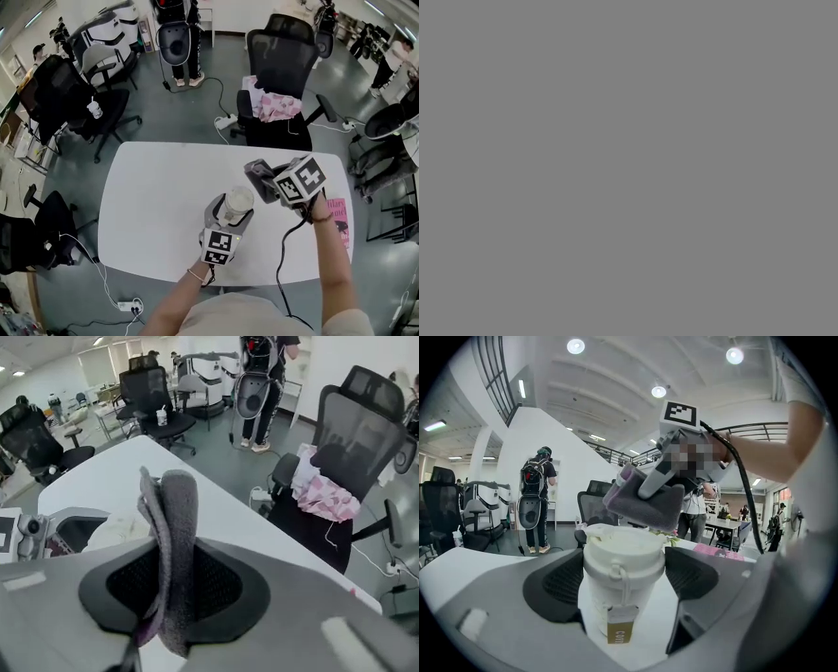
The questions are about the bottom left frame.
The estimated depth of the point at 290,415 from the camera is 7.8 feet.
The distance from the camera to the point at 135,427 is 7.0 feet.
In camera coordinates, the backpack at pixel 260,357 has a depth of 2.7 feet.
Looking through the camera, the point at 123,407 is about 5.3 feet away.
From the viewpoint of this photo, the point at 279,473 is 1.9 feet away.
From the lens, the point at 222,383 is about 6.9 feet away.
